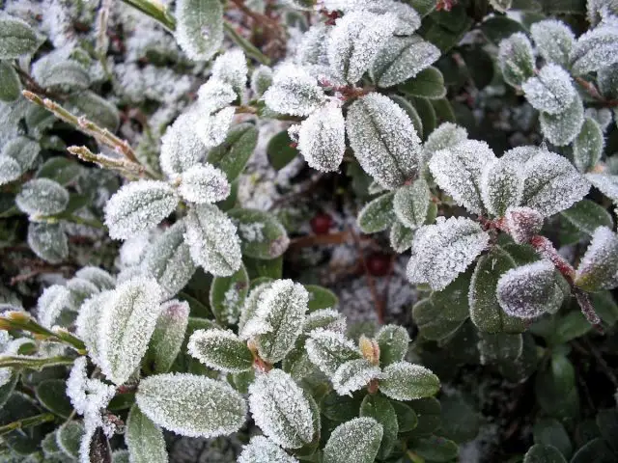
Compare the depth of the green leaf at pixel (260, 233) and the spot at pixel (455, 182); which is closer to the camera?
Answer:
the spot at pixel (455, 182)
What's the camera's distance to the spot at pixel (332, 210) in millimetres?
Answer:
approx. 214 millimeters
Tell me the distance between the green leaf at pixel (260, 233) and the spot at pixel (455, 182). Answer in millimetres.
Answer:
approx. 48 millimeters
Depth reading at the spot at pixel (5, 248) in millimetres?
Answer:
approx. 205 millimeters
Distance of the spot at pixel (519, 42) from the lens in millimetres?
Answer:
approx. 171 millimeters
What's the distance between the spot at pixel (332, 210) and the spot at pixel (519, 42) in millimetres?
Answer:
approx. 64 millimeters
